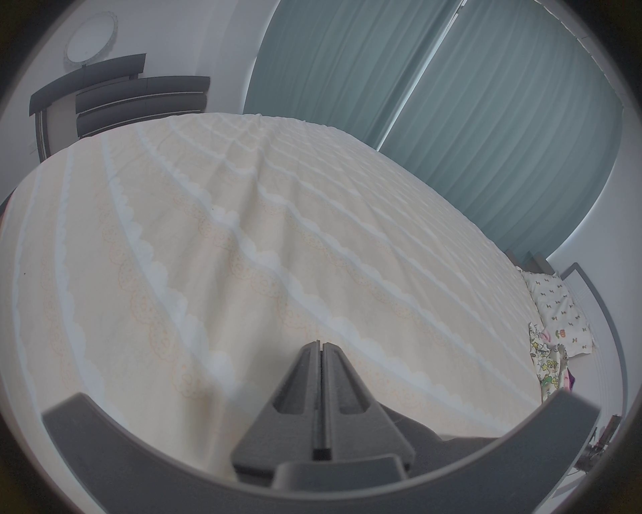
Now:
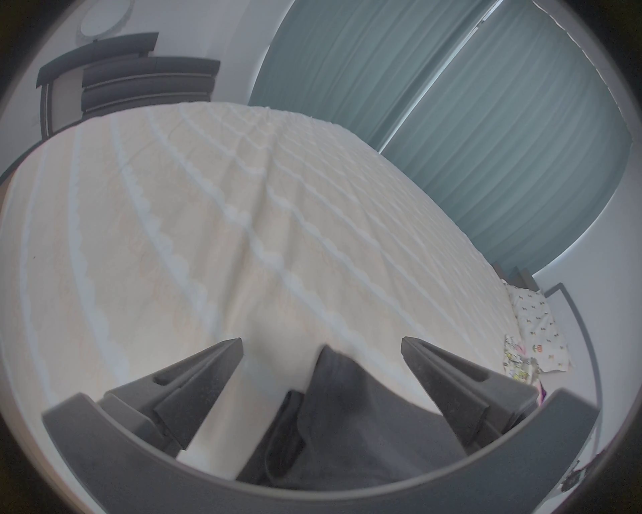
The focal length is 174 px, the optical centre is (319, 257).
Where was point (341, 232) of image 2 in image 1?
[344, 226]
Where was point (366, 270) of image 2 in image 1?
[376, 266]
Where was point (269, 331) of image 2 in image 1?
[261, 346]
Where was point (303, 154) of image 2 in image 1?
[297, 154]
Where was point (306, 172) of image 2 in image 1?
[301, 170]
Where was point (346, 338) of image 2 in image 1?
[360, 348]
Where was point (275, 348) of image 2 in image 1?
[270, 366]
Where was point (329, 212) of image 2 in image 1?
[329, 207]
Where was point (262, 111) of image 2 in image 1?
[253, 118]
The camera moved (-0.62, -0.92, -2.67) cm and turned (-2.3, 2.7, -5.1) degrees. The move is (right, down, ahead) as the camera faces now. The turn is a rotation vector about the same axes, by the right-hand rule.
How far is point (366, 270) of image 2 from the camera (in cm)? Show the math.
In image 1: (376, 266)
Lens distortion: small
With the camera's turn undone = (376, 266) rotated by (2.3, -2.7, 5.1) degrees = (366, 264)
Disparity in y = 264 - 270 = -6 px, too small to triangulate
Depth ≈ 22.1 cm
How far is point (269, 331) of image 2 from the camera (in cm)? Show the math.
In image 1: (261, 346)
Lens distortion: too large to triangulate
Depth ≈ 12.4 cm
